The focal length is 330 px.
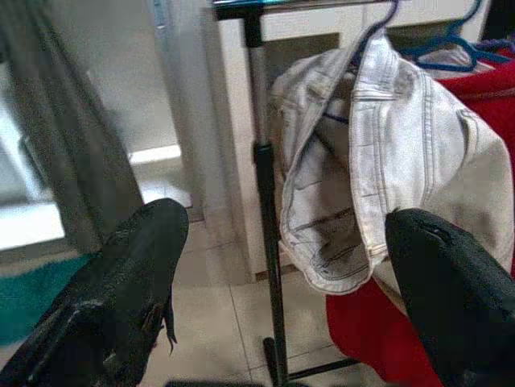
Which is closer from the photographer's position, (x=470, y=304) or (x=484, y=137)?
(x=470, y=304)

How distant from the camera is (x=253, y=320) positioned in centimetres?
98.4

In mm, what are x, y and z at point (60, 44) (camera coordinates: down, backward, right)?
(-409, -897, -545)

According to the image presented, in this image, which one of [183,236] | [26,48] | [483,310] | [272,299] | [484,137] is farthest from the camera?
[26,48]

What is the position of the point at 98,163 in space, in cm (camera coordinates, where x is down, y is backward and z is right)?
(-9.2, -101.6, -49.8)

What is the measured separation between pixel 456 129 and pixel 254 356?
815mm

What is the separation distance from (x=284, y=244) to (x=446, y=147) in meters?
0.20

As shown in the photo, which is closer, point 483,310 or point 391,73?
point 483,310

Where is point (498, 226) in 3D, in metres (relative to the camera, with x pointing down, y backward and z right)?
(0.033, -0.313, 0.231)

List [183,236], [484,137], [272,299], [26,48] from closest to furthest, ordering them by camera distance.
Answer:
[183,236] → [484,137] → [272,299] → [26,48]

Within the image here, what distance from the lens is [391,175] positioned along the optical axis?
0.30m

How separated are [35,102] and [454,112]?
1.01 meters

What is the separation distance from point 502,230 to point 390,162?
132mm

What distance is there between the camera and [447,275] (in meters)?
0.07

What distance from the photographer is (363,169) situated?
30.1 cm

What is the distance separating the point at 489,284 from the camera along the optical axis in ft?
0.20

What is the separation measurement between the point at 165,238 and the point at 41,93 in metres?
1.03

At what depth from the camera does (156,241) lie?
76mm

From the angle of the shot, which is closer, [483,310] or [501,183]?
[483,310]

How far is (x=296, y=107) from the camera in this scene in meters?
0.36

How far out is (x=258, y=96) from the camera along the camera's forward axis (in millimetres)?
322

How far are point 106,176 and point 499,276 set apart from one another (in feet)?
3.67

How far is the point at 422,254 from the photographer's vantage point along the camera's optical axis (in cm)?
8.0
